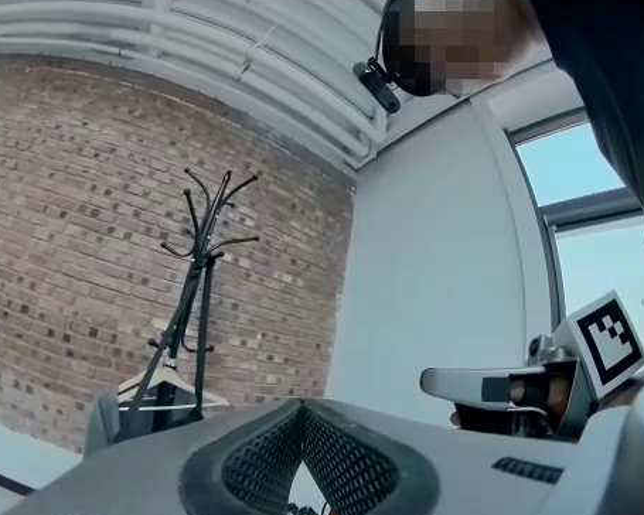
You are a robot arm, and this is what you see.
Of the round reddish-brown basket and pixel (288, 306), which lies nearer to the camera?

This photo doesn't show any round reddish-brown basket.

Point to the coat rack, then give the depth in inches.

(201, 242), 27.7 inches

